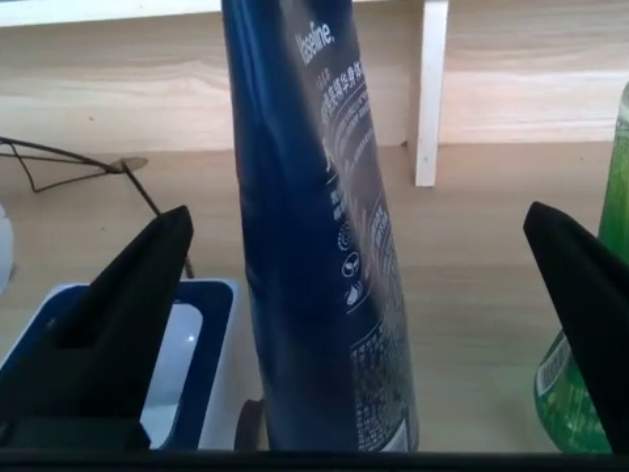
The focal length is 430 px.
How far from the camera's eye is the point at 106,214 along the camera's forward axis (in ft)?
1.38

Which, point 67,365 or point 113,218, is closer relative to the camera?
point 67,365

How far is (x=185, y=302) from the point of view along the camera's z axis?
0.19m

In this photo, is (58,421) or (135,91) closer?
(58,421)

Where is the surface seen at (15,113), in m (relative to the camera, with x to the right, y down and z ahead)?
(-0.362, -0.148, 0.531)

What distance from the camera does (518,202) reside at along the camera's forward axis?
377 mm

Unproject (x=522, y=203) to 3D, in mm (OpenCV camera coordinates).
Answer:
(185, -29, 375)

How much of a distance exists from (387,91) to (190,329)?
0.35 metres

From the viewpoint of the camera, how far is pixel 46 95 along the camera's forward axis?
0.51 meters

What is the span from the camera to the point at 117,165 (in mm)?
509

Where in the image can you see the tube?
[320,236]

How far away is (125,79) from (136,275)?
0.47 meters

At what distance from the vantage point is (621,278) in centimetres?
8.9

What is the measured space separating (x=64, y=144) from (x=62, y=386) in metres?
0.56

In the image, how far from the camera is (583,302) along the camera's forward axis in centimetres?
9.4

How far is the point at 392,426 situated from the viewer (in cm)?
11.9

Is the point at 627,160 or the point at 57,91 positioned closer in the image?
the point at 627,160

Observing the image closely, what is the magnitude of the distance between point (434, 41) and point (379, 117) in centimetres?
12.9

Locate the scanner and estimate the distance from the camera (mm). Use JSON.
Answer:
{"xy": [195, 327], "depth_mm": 176}
